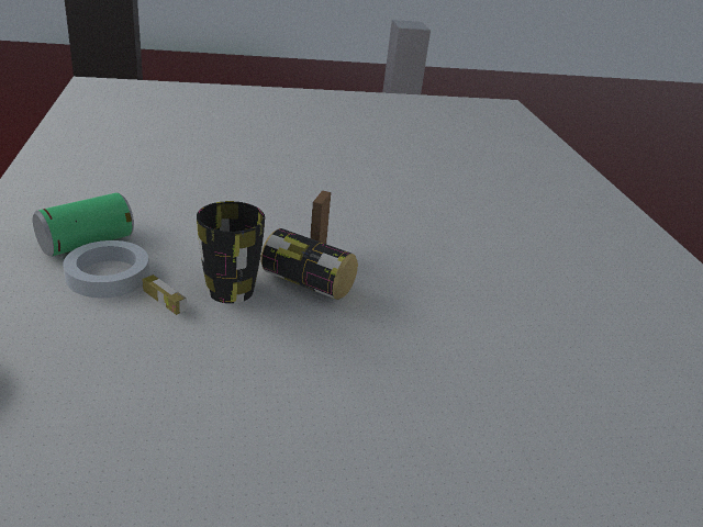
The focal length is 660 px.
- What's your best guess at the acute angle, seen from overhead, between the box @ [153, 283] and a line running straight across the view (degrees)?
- About 41°
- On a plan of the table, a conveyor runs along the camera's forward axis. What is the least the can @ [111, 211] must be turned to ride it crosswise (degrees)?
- About 41°
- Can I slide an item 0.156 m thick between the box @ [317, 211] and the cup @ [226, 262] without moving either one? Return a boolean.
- False
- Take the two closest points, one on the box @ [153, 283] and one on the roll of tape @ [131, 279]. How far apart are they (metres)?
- About 0.010 m
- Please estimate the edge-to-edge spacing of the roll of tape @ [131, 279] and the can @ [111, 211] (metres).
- About 0.009 m
